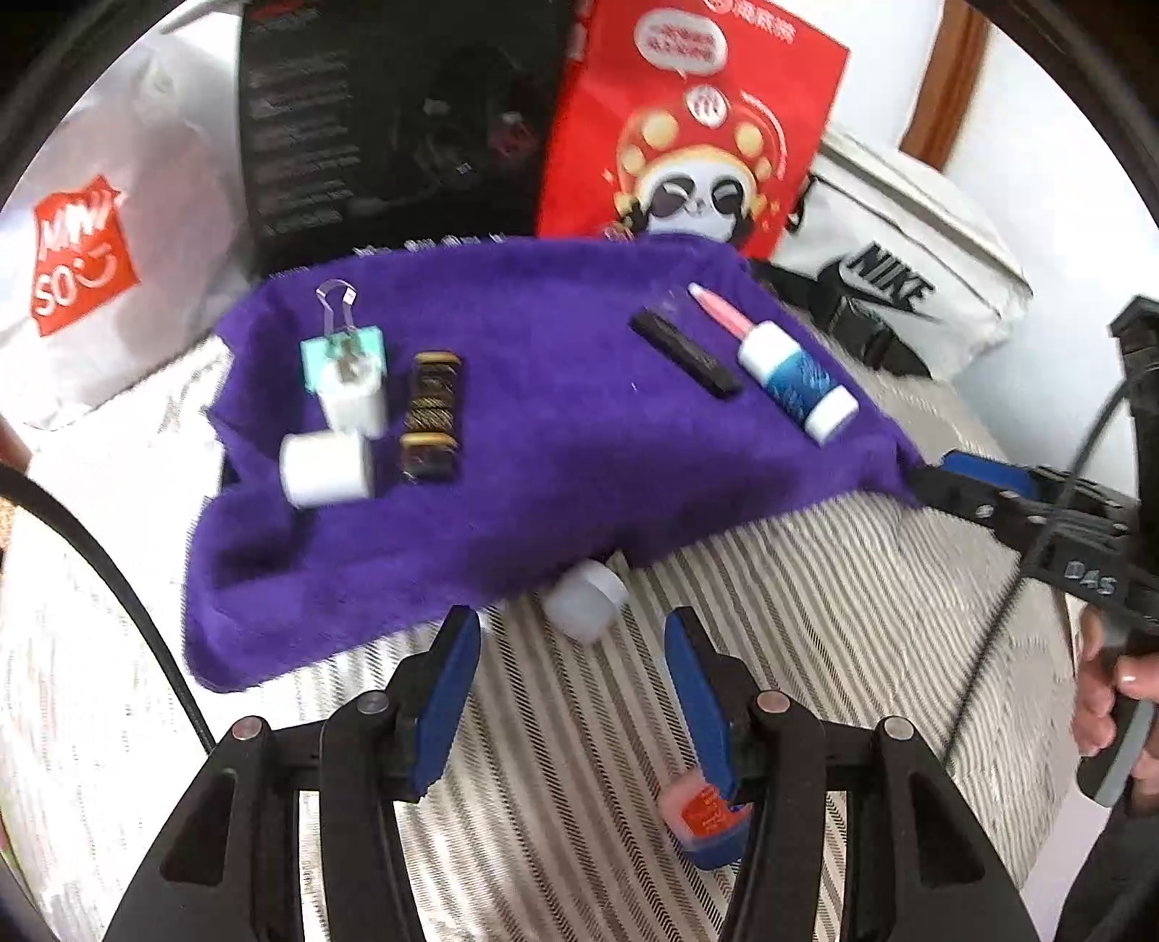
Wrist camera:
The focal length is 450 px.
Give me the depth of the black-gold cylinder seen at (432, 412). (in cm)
The camera is 18.4cm from the black-gold cylinder seen at (432, 412).
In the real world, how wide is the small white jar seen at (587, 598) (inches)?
That'd be about 1.1in.
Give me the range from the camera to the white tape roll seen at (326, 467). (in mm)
Its depth is about 144mm.
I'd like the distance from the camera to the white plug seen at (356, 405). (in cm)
Somewhere near 16.4cm.
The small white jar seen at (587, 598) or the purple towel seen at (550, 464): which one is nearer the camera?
That would be the small white jar.
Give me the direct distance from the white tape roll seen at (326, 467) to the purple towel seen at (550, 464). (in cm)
I get 9.4cm.
